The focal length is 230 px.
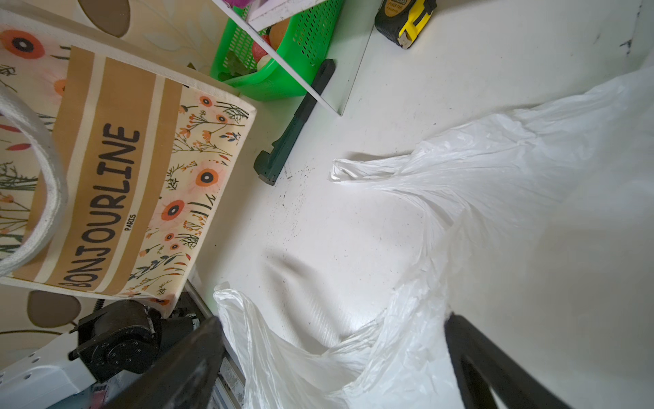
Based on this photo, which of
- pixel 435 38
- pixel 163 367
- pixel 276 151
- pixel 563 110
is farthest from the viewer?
pixel 276 151

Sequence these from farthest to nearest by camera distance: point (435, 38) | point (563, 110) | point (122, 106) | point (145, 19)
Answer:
point (145, 19)
point (435, 38)
point (122, 106)
point (563, 110)

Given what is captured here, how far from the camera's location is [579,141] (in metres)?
0.18

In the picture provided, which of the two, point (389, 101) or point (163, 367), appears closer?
point (163, 367)

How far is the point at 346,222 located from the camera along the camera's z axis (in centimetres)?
29.0

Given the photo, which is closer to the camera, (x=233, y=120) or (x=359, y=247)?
(x=359, y=247)

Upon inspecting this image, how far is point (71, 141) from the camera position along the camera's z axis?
0.749ft

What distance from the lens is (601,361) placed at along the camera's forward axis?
145 millimetres

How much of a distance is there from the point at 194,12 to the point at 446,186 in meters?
0.73

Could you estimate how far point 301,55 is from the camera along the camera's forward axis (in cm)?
35.3

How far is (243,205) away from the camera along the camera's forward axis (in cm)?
44.8

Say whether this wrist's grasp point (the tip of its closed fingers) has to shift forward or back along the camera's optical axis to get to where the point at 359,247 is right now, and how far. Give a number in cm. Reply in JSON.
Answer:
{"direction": "forward", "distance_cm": 17.6}

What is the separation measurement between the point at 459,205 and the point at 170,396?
9.03 inches

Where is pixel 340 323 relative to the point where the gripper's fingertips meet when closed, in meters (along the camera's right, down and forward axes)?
(0.007, 0.082, 0.165)

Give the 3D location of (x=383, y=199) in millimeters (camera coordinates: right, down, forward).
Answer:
(56, 2, 267)

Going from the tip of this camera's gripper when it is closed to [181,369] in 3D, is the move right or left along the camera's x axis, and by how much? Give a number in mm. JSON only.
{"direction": "left", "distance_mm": 48}

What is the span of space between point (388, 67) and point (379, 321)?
0.30m

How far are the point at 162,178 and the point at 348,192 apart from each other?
0.773ft

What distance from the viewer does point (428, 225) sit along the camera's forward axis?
0.753 feet

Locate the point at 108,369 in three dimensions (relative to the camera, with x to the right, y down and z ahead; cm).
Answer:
(-29.6, 20.8, 29.8)

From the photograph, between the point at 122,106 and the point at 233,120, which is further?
the point at 233,120

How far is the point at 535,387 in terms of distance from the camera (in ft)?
0.20

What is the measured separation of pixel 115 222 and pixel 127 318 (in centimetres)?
14.9

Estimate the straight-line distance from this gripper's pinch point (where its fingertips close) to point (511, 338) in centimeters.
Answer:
16.1

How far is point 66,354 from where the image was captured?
11.29 inches

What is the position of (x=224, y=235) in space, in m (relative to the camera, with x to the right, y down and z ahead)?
(-0.223, 0.070, 0.460)

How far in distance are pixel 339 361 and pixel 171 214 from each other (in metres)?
0.27
